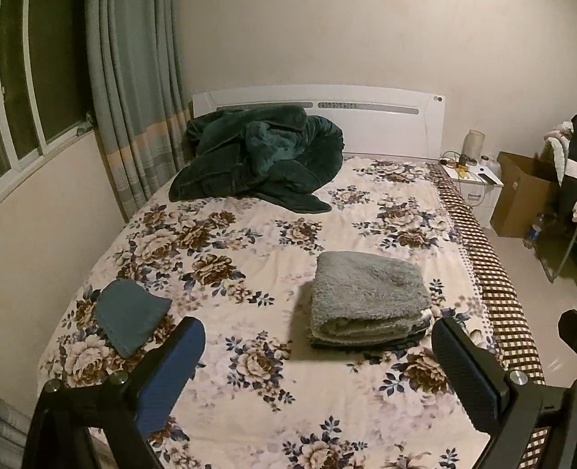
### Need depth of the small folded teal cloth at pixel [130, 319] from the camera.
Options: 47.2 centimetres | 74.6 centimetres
74.6 centimetres

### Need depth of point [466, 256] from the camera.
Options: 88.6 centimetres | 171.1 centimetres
88.6 centimetres

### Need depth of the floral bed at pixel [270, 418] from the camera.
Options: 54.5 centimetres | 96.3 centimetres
54.5 centimetres

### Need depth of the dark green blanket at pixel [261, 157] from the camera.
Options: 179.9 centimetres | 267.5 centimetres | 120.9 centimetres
120.9 centimetres

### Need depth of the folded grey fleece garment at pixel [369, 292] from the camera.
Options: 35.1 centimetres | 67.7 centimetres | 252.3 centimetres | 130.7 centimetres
67.7 centimetres

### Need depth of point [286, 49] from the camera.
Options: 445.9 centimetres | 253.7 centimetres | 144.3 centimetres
144.3 centimetres

